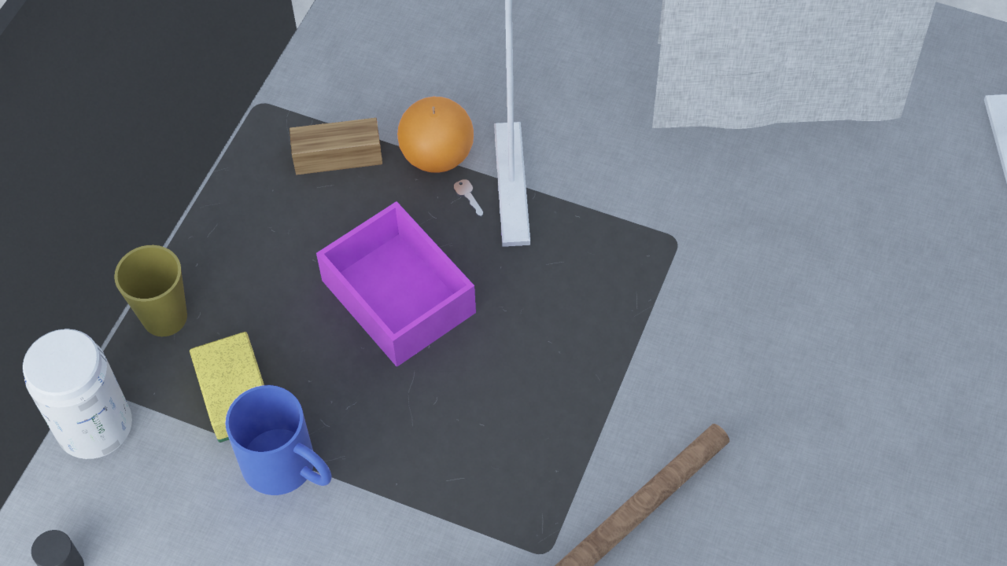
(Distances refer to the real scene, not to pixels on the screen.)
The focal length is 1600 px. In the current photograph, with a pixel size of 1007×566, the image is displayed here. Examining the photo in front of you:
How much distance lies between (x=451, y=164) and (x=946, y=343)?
0.56 m

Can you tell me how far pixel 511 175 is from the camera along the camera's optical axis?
174.4cm

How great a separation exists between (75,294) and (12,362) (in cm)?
13.8

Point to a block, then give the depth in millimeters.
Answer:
(335,145), 1749 millimeters

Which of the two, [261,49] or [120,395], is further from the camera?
[261,49]

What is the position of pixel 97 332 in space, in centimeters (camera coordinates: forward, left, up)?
(216.6, 55.0, -6.7)

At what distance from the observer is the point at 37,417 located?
208.2 cm

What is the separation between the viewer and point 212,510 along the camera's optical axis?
1.57 meters

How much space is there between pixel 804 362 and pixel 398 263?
0.44 metres

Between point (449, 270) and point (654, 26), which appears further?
point (654, 26)

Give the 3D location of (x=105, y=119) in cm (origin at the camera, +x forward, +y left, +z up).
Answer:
(199.3, 49.6, 20.4)

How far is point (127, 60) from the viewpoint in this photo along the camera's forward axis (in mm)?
2000

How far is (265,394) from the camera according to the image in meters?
1.54

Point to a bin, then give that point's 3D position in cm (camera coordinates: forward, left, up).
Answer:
(396,283), at (169.9, 11.3, 0.0)

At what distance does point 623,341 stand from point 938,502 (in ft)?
1.15

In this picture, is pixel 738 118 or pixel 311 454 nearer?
pixel 311 454

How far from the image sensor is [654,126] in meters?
1.67

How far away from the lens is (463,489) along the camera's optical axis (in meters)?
1.58

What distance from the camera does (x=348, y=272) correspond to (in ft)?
5.60
